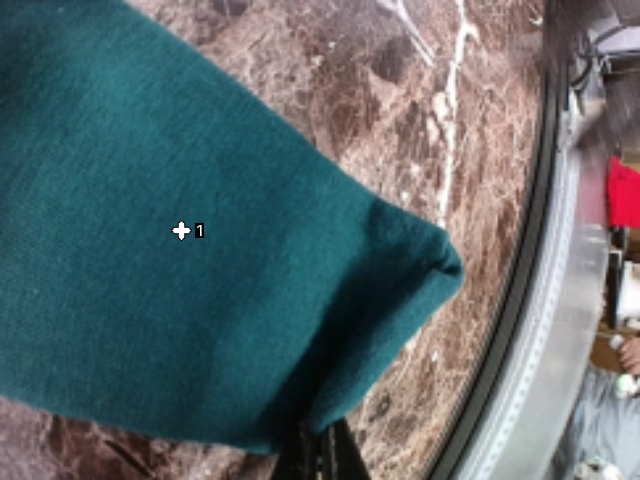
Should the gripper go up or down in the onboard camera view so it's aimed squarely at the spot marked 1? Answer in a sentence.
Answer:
It has to go up to point at the spot marked 1.
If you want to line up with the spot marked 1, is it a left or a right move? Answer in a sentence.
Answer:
It's left for the spot marked 1.
